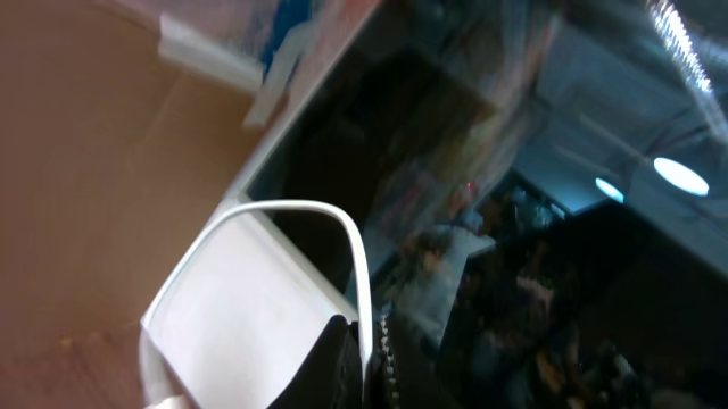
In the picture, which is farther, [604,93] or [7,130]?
[604,93]

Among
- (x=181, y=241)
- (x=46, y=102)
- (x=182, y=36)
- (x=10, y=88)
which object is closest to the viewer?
(x=10, y=88)

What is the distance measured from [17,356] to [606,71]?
3.406 meters

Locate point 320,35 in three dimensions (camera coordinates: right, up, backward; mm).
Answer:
(-80, 289, -630)

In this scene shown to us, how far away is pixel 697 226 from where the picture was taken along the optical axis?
2533 millimetres

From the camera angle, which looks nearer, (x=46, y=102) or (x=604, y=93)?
(x=46, y=102)

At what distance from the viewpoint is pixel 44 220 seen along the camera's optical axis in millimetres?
488

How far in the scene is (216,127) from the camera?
1.964 feet

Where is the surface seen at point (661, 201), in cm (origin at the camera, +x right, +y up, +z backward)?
(210.0, 2.1, -260.5)

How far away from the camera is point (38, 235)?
0.496 metres

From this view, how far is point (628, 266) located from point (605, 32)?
5.550 feet

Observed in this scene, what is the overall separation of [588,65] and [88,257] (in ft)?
10.621

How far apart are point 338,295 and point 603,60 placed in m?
2.990

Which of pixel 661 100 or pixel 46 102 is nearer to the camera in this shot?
pixel 46 102

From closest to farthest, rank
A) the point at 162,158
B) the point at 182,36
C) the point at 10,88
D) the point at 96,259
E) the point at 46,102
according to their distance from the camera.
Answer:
1. the point at 10,88
2. the point at 46,102
3. the point at 182,36
4. the point at 162,158
5. the point at 96,259

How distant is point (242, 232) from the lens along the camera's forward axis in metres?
0.743

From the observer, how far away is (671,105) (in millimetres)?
2574

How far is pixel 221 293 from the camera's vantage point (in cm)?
75.5

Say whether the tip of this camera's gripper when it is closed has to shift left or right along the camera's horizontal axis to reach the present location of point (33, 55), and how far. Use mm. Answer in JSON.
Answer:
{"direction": "left", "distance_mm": 324}

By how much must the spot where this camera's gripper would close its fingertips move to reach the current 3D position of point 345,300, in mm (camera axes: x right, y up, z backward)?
(-40, -148, -604)

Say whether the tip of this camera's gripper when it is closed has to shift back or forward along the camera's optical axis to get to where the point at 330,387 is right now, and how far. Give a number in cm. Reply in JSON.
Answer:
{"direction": "back", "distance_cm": 3.2}

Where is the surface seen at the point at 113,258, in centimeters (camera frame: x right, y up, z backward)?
(-43.4, -9.2, -62.6)

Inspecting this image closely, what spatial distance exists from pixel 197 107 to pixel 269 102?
13.6cm

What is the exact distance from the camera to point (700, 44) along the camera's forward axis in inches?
89.87

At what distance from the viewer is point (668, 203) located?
2.590 m

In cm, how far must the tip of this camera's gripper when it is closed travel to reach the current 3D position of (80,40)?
45.4

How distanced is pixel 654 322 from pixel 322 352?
10.619 feet
